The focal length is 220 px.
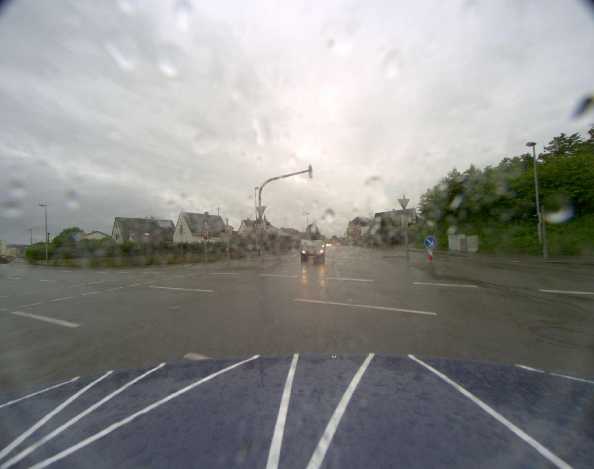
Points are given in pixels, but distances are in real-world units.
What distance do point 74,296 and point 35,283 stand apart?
744 cm

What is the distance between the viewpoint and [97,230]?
195ft

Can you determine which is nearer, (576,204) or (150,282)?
(150,282)

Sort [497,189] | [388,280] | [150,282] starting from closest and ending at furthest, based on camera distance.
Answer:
1. [388,280]
2. [150,282]
3. [497,189]

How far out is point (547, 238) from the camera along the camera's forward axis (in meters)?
16.0

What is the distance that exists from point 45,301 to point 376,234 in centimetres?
4337

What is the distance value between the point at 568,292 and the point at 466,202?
2174cm

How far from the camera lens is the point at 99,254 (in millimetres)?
22793

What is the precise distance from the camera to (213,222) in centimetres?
4851

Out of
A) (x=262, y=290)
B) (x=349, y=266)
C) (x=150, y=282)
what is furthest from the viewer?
(x=349, y=266)

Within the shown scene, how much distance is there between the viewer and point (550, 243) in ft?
51.1

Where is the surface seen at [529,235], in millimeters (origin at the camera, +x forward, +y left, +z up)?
(17685, -18369, -146)

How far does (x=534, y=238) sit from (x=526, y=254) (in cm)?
178

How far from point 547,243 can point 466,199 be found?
1028 centimetres

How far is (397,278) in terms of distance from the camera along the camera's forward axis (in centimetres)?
890

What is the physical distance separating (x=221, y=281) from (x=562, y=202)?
2515 cm

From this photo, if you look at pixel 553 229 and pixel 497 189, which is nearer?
pixel 553 229

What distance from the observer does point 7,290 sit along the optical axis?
988 centimetres

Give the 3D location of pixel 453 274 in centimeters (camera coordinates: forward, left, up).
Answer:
(947, -668, -171)

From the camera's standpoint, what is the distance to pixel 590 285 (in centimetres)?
705

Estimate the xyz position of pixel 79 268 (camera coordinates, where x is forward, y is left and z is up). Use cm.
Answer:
(2262, 2228, -352)

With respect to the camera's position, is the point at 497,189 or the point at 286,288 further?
the point at 497,189

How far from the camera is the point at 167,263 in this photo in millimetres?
22044
